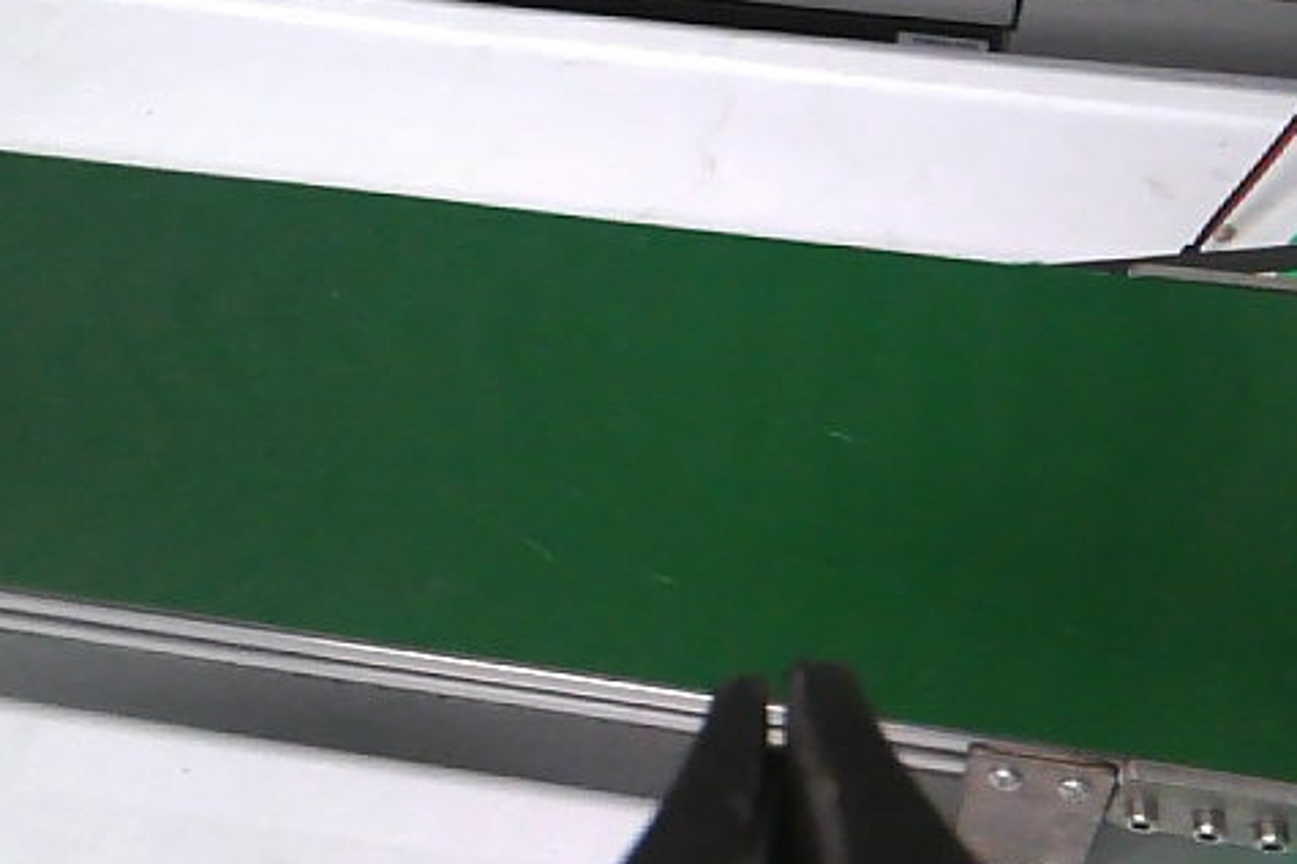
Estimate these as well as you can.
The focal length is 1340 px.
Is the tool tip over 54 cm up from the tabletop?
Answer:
Nope.
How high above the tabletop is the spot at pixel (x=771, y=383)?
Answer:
6.8 cm.
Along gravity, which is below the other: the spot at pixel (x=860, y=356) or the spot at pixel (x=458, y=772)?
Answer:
The spot at pixel (x=458, y=772).
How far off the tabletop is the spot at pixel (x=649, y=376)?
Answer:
6.9 cm.
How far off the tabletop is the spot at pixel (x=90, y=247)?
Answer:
7.0 cm.
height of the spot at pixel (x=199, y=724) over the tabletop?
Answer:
0.0 cm.
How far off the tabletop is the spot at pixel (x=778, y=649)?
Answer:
6.7 cm.
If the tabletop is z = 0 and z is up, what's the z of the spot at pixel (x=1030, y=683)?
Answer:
6.8 cm.
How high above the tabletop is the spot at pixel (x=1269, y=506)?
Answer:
6.8 cm.
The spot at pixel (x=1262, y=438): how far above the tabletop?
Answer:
6.8 cm.
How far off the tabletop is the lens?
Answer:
35.5 cm.
